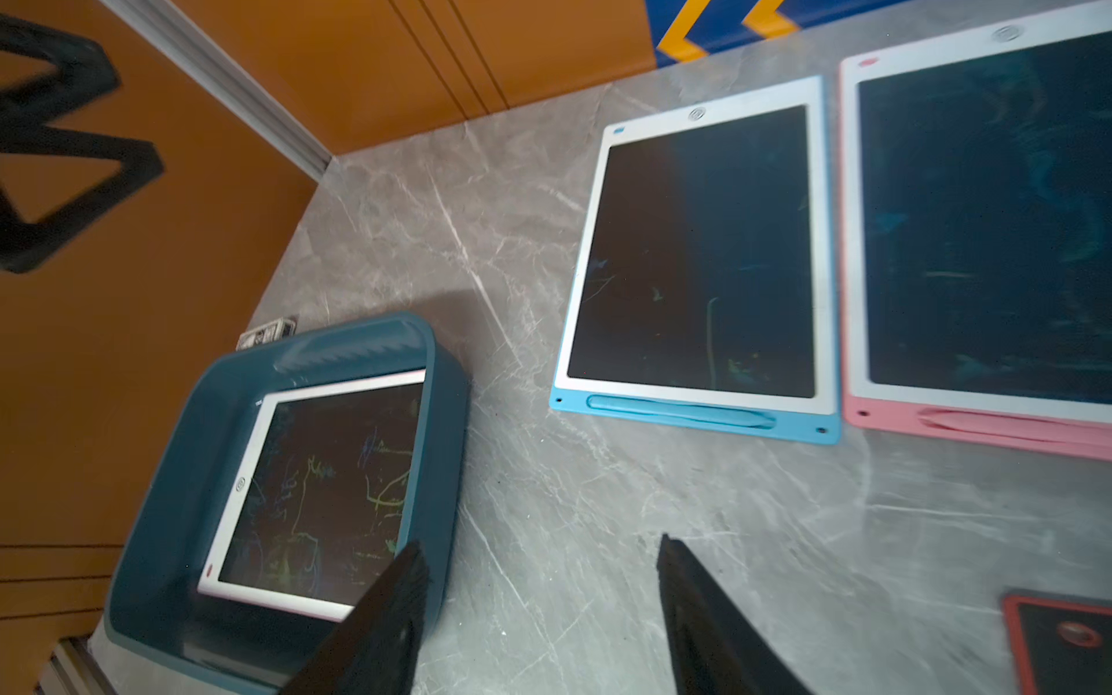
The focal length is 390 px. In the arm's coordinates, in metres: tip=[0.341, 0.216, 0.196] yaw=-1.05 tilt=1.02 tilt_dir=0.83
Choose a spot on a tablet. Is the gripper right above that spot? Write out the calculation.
Tablet: at (979, 112)
Going straight down, the gripper lands at: (675, 563)
Gap right in the picture ≈ 0.232 m
Gap up in the picture ≈ 0.248 m
Picture right, in the arm's axes = (cos(yaw), sin(yaw)) = (cos(-1.05), sin(-1.05)) = (0.498, -0.867)
Picture up, in the arm's axes = (-sin(yaw), cos(yaw)) = (0.867, 0.498)
Move = gap right × picture right + gap up × picture up = 0.232 × (0.498, -0.867) + 0.248 × (0.867, 0.498) = (0.331, -0.078) m
Goal = tip + move = (0.341, 0.216) + (0.331, -0.078) = (0.672, 0.138) m
Distance to move = √(0.331² + (-0.078)²) = 0.340 m
Lined up (within 0.02 m)? 0.340 ≥ 0.02, so no
